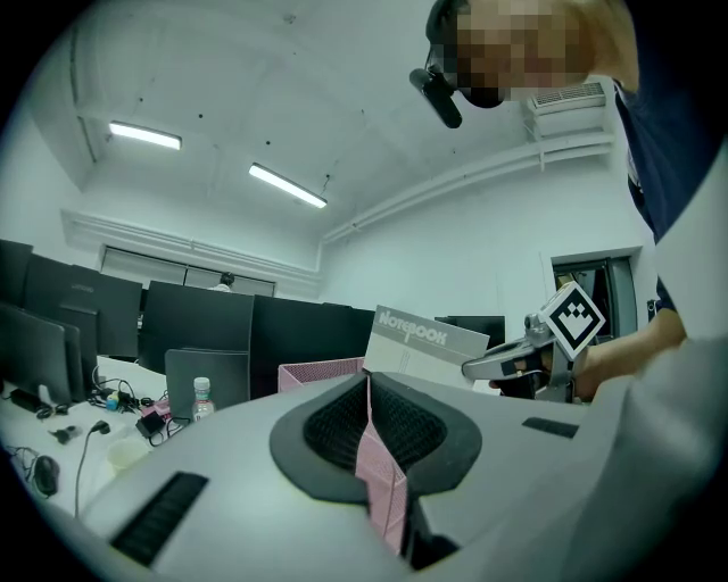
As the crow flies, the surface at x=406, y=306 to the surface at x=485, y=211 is 169.8 centimetres.
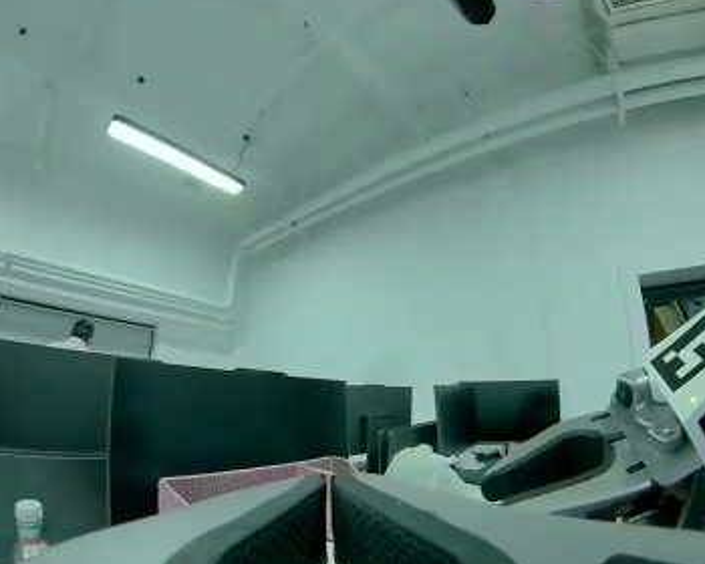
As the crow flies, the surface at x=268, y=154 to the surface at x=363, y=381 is 241.8 centimetres.
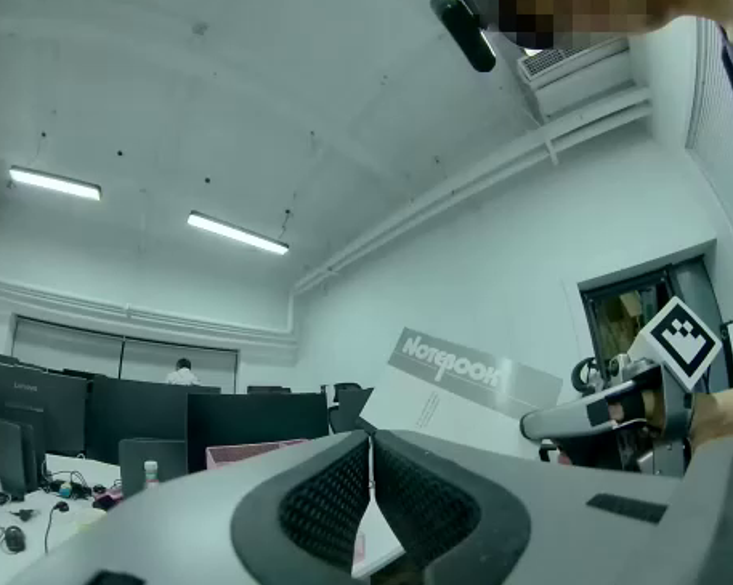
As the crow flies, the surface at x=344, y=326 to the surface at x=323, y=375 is 86.9 centimetres.
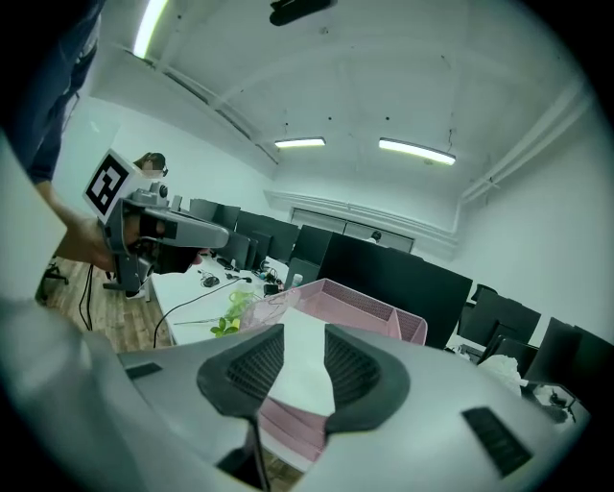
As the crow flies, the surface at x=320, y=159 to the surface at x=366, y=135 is 149.1 centimetres.
